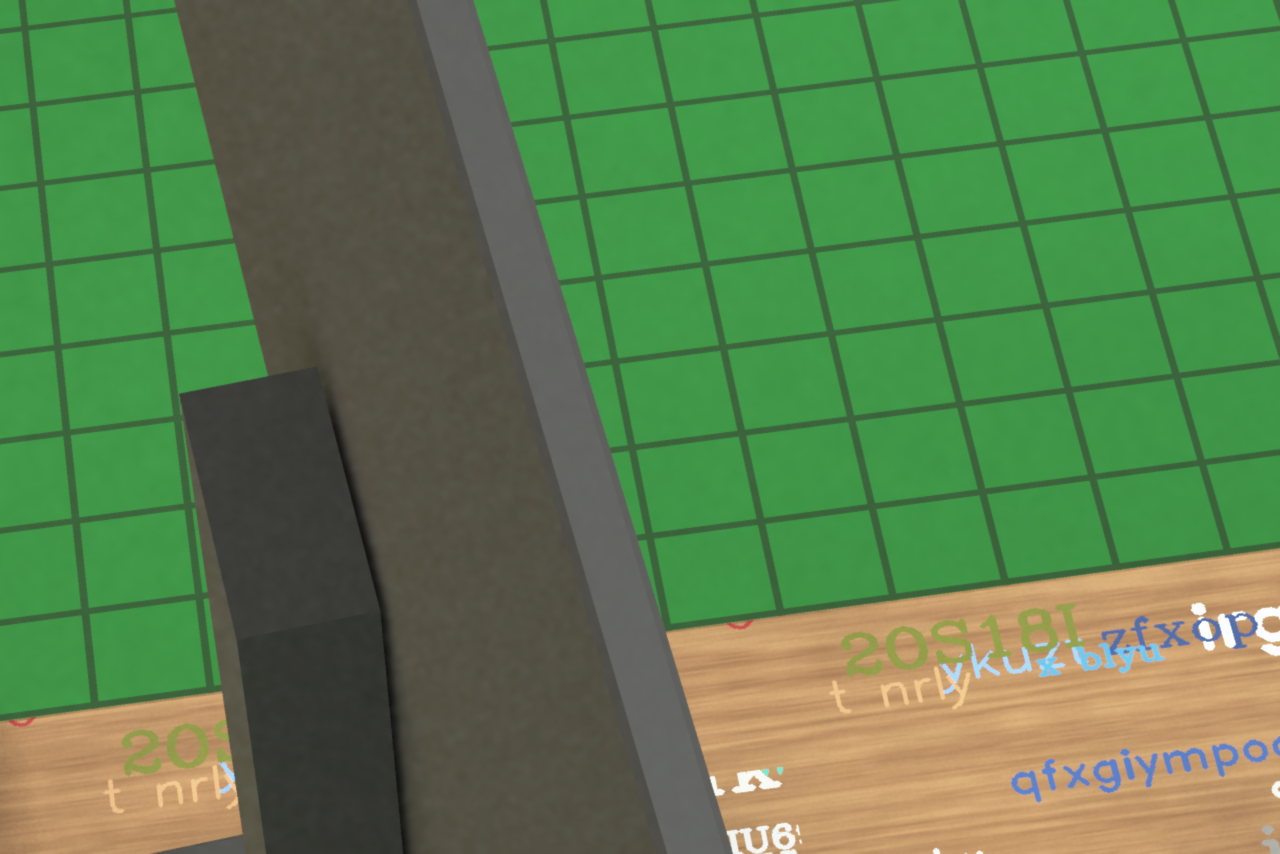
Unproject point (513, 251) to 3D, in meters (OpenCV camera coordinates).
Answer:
(-0.015, -0.021, 0.544)

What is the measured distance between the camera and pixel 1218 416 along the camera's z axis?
2.246 m

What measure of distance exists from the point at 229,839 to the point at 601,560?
57.6 centimetres

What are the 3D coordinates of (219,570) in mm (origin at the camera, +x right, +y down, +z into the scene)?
(-73, 25, 797)

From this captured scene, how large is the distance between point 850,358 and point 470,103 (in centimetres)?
171.7

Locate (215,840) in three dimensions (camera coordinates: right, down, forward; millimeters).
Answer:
(-100, 97, 1081)

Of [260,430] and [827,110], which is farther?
[827,110]

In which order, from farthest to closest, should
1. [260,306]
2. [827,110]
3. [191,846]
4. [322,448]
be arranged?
[827,110]
[191,846]
[260,306]
[322,448]

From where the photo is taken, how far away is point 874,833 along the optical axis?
1.090m

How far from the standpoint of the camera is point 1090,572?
2190mm

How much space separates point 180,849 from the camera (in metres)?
1.078

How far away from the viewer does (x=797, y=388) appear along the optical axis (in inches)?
88.95

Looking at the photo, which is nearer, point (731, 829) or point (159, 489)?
point (731, 829)

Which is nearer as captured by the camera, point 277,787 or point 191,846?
point 277,787

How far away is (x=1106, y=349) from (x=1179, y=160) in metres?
0.131

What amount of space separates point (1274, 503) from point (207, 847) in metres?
1.208

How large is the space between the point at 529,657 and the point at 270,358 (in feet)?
1.296

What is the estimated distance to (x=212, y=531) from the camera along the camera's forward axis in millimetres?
799

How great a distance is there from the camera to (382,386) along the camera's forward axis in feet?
2.341

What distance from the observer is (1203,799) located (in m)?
1.095

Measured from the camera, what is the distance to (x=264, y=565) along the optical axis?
79.4 centimetres

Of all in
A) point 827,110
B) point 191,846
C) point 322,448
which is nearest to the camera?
point 322,448

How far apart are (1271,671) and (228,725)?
1.063ft
